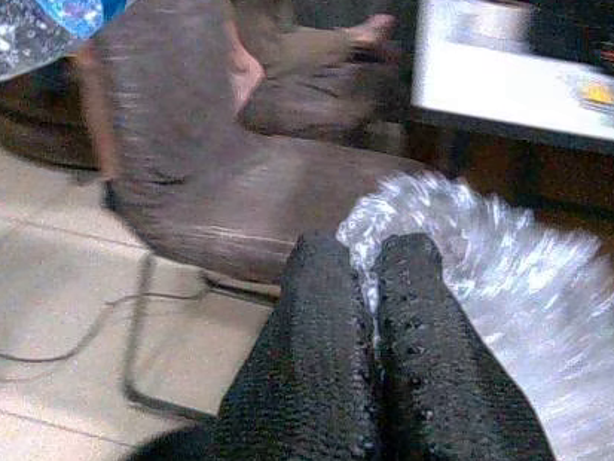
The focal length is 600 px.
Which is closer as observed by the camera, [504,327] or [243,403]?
[243,403]

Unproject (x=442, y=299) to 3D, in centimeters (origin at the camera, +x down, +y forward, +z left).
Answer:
(0.9, 7.6, -1.7)

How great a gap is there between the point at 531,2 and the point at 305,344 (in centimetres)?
81.6

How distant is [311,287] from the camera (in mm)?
78

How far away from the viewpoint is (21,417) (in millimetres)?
1048

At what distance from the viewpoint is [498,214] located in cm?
12.0

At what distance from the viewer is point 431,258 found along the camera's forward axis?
0.091 m

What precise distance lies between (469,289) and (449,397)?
56 millimetres

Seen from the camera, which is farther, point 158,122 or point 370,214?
point 158,122

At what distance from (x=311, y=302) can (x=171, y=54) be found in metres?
0.897

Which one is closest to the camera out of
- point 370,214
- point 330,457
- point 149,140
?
point 330,457

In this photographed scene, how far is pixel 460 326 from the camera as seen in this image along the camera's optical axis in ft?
0.236

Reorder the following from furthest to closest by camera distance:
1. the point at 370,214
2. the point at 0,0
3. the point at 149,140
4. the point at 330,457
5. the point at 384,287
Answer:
the point at 149,140 > the point at 0,0 > the point at 370,214 > the point at 384,287 > the point at 330,457

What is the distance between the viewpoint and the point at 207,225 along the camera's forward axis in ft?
2.857

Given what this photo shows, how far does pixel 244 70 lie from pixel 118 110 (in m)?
0.484

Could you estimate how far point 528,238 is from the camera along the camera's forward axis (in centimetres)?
12.0

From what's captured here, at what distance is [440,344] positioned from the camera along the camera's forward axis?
0.221 ft

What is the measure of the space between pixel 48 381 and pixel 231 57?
67.9 centimetres

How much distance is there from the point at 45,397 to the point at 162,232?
1.446 feet

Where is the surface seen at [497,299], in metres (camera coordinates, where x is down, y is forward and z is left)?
(0.013, 0.117, -0.037)

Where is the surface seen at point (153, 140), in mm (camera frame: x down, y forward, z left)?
(-129, 854, 217)

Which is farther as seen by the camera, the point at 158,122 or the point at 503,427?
the point at 158,122

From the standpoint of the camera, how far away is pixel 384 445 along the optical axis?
0.207ft
